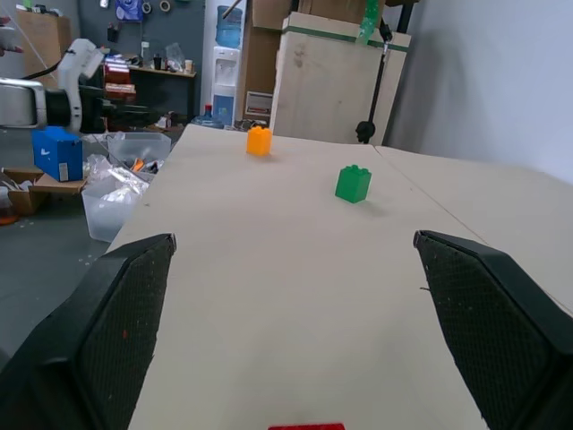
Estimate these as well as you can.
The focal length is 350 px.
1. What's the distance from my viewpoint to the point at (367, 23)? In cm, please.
122.7cm
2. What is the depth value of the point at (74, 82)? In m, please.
0.434m
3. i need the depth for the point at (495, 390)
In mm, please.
68mm
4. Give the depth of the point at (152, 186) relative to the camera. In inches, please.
16.5in
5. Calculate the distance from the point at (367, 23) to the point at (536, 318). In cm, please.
138.0cm
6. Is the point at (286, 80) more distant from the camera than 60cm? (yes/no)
yes
